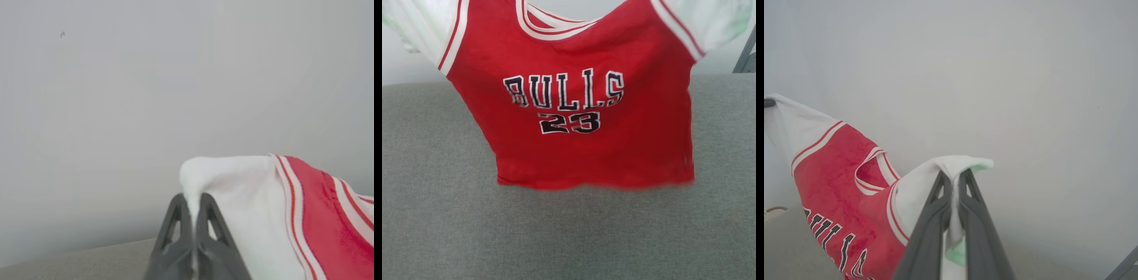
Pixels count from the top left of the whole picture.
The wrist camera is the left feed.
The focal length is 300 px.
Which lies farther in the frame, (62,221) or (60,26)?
(62,221)

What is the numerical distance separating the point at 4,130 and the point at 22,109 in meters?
0.05

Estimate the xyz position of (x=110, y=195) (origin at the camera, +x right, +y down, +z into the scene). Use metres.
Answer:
(-0.148, 0.108, 0.575)

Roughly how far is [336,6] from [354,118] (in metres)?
0.24

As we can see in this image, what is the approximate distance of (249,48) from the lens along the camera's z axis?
1.415 ft

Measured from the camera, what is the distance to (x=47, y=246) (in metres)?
0.64

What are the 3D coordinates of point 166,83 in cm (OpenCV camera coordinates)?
(-2.9, -8.4, 44.3)

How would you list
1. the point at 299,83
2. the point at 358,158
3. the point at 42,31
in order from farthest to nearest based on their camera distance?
the point at 358,158 > the point at 299,83 > the point at 42,31

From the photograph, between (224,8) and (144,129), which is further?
(144,129)

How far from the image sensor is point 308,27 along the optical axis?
1.402ft

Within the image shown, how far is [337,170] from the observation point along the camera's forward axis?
65.4 centimetres

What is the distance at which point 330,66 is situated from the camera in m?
0.47

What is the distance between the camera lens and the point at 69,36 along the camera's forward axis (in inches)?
14.95

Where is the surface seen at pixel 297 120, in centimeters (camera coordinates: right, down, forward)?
(20.4, -3.6, 53.8)

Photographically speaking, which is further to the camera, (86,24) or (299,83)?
(299,83)

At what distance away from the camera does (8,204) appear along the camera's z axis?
54.4 cm

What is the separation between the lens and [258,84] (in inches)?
18.62

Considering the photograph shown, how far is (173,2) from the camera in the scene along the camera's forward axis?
37.6 cm

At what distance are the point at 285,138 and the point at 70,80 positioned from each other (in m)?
0.39

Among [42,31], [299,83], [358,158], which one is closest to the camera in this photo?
[42,31]

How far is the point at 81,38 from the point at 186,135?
0.22 metres

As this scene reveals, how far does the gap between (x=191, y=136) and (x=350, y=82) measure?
0.953 ft

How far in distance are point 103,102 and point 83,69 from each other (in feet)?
0.19
